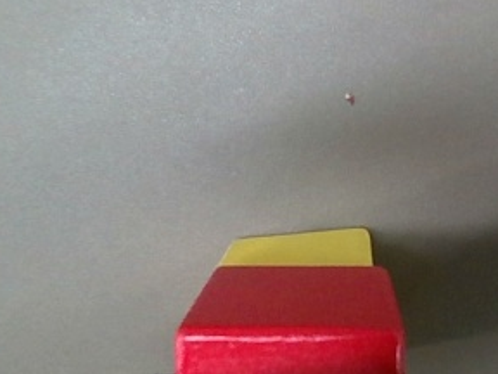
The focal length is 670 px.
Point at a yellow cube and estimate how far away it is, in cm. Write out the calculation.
Location: (298, 250)
Opposite edges: (228, 248), (370, 246)
Size in pixels = sqrt((370 - 228)**2 + (248 - 246)**2) = 142 px
Real size ~ 5.0 cm
Distance = focal length * real size / size in pixels = 670 * 5.0 / 142 = 23.6 cm
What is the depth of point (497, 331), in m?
0.248
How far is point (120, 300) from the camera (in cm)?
24.8
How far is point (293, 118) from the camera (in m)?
0.236
